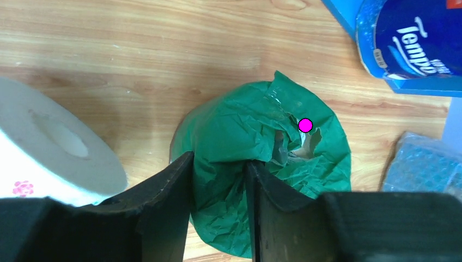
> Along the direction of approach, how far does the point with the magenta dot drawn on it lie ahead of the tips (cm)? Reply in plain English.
Around 1.7 centimetres forward.
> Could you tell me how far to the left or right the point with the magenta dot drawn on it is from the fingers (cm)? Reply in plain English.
Maybe 5.5 centimetres right.
